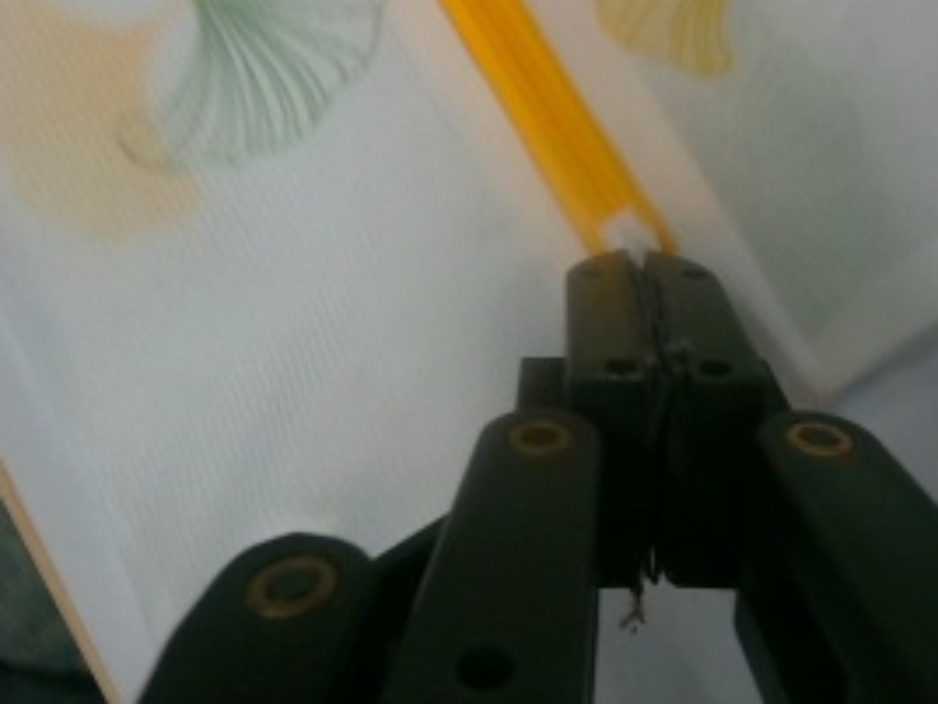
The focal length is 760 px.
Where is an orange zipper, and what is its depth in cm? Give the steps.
Location: (509, 50)
Edges: (488, 75), (548, 38)
Size in the image = sqrt((548 - 488)**2 + (75 - 38)**2) = 70 px
Physical size ~ 1.2 cm
Depth = focal length * physical size / size in the image = 760 * 1.2 / 70 = 13.0 cm
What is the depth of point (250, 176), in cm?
13.8
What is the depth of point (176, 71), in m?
0.137
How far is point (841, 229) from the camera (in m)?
0.129
